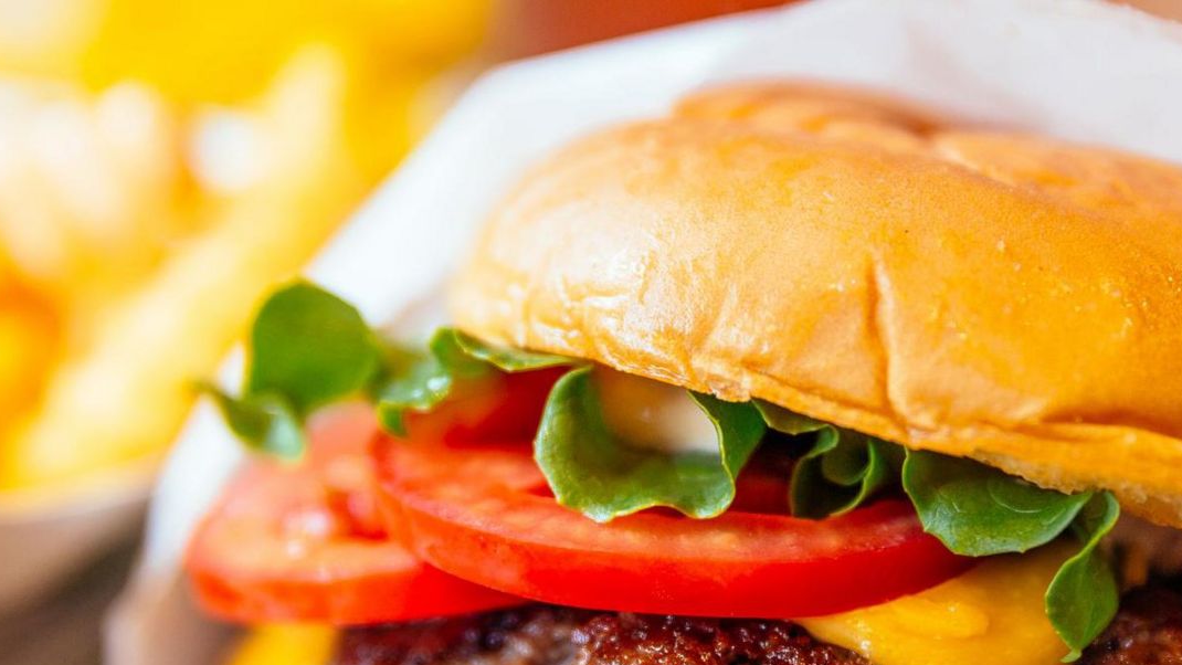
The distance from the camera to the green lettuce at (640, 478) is 236 mm.
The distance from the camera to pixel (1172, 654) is 232 mm.
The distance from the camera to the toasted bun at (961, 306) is 216 mm.
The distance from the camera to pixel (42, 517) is 312 mm.
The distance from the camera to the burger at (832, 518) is 231 mm.
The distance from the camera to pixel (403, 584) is 252 mm.
